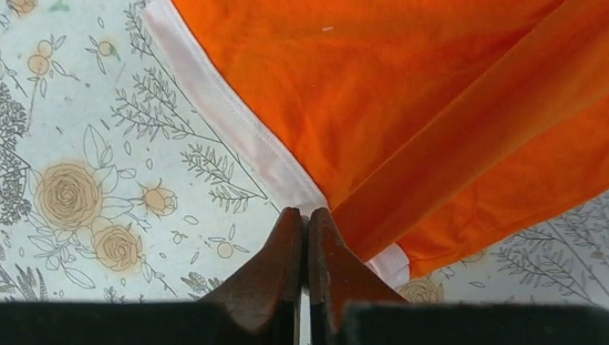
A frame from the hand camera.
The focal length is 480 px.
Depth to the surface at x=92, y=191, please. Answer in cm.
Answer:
27.9cm
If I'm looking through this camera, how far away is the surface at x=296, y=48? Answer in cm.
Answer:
24.7cm
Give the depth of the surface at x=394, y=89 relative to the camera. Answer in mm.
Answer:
242mm
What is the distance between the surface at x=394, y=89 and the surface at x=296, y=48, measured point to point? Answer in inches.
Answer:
2.2in
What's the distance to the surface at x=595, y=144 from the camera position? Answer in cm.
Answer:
23.6cm
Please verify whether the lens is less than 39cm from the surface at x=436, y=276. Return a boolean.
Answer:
true
